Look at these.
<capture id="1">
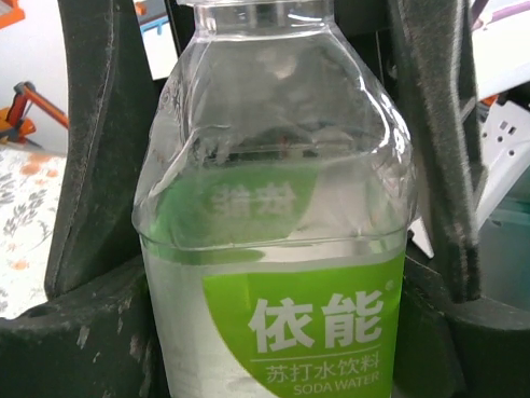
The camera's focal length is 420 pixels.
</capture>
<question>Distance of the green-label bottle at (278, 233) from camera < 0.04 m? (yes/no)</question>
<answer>no</answer>
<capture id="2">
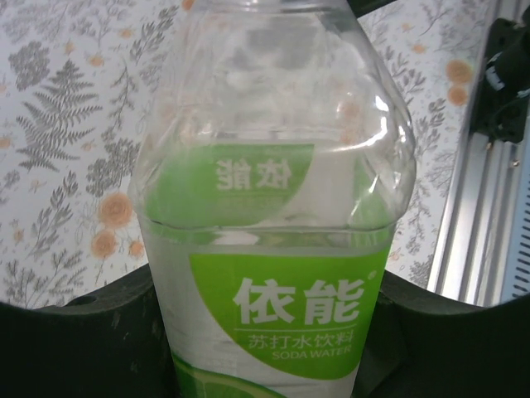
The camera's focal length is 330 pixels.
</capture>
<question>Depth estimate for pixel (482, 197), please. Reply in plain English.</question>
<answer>Relative to the camera, pixel (482, 197) sits at a depth of 0.419 m.</answer>
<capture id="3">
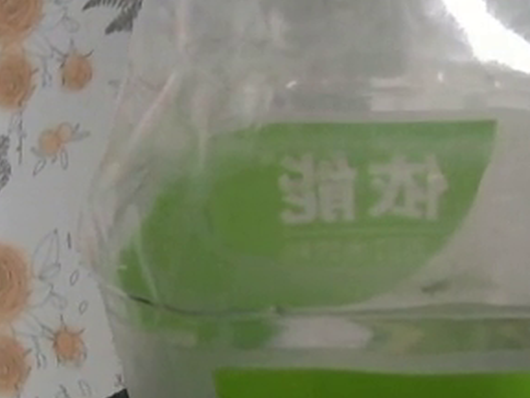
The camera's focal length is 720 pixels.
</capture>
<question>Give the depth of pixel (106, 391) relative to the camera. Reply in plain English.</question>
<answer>Along the camera's viewing axis, pixel (106, 391) is 0.365 m out.</answer>
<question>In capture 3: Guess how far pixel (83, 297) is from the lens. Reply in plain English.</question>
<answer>The z-distance from the camera to pixel (83, 297) is 0.376 m.</answer>
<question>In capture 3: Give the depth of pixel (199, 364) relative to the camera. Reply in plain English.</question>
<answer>The depth of pixel (199, 364) is 0.070 m.</answer>
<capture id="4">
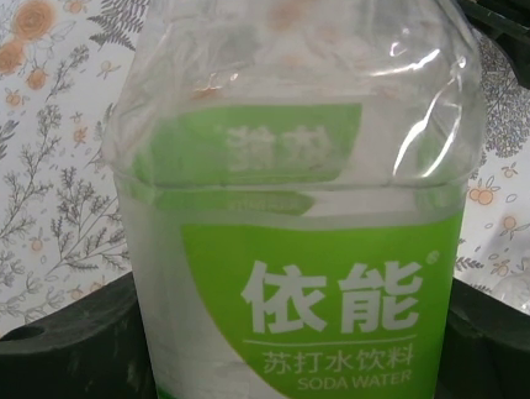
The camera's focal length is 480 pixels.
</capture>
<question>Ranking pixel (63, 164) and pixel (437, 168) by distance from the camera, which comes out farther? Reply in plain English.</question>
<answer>Measured from the camera, the farther of pixel (63, 164) and pixel (437, 168) is pixel (63, 164).</answer>
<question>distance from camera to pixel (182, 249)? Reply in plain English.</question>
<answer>Pixel (182, 249) lies at roughly 0.069 m from the camera.</answer>
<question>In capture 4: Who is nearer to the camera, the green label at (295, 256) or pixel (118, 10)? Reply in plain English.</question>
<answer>Comparing the green label at (295, 256) with pixel (118, 10), the nearer to the camera is the green label at (295, 256).</answer>
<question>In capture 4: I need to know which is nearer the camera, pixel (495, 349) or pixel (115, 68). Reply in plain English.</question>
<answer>Weighing pixel (495, 349) against pixel (115, 68) for camera distance, the nearer is pixel (495, 349).</answer>
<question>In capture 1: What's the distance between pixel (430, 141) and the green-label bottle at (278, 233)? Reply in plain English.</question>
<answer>The distance from pixel (430, 141) to the green-label bottle at (278, 233) is 0.037 m.</answer>
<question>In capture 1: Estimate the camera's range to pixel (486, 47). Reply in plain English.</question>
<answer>The z-distance from the camera to pixel (486, 47) is 0.293 m.</answer>
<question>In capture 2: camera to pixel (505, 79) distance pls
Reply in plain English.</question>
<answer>The distance from the camera to pixel (505, 79) is 0.442 m.</answer>
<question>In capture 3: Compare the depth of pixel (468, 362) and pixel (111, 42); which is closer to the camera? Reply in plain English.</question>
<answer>Of pixel (468, 362) and pixel (111, 42), the one in front from the camera's view is pixel (468, 362).</answer>
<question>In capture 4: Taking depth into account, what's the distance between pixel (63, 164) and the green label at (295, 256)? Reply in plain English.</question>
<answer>Pixel (63, 164) and the green label at (295, 256) sit about 0.390 m from each other.</answer>
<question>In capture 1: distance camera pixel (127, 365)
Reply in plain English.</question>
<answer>The distance between the lens and pixel (127, 365) is 0.086 m.</answer>
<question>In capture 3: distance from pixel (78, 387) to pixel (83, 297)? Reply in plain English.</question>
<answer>The straight-line distance between pixel (78, 387) and pixel (83, 297) is 0.045 m.</answer>
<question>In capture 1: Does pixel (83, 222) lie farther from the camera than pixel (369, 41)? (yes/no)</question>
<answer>no</answer>
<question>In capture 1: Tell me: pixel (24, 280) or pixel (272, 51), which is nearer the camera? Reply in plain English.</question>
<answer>Of pixel (272, 51) and pixel (24, 280), the one nearer the lens is pixel (272, 51).</answer>
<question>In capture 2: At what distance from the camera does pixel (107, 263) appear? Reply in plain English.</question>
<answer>Pixel (107, 263) sits 0.369 m from the camera.</answer>
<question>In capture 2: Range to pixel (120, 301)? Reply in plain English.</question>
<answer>The image puts pixel (120, 301) at a depth of 0.077 m.</answer>
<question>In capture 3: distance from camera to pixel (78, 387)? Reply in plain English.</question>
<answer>Relative to the camera, pixel (78, 387) sits at a depth of 0.371 m.</answer>
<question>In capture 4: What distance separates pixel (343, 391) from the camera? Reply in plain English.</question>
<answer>Along the camera's viewing axis, pixel (343, 391) is 0.075 m out.</answer>
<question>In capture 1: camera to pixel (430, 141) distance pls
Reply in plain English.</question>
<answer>The image puts pixel (430, 141) at a depth of 0.084 m.</answer>
